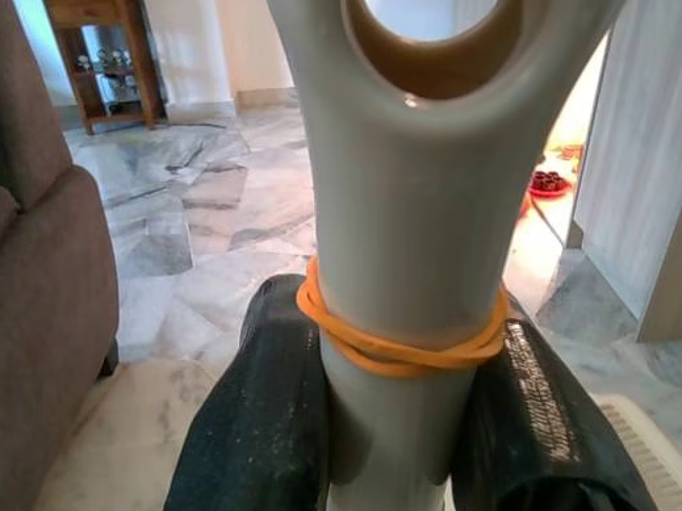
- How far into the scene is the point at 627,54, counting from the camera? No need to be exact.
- Approximately 113 centimeters.
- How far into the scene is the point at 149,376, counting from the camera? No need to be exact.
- Approximately 117 centimeters.
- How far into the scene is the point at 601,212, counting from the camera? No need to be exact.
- Approximately 129 centimeters.
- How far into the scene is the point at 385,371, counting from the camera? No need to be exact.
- Approximately 6 centimeters.
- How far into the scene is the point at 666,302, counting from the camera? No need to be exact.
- Approximately 108 centimeters.
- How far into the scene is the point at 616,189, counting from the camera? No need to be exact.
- Approximately 120 centimeters.
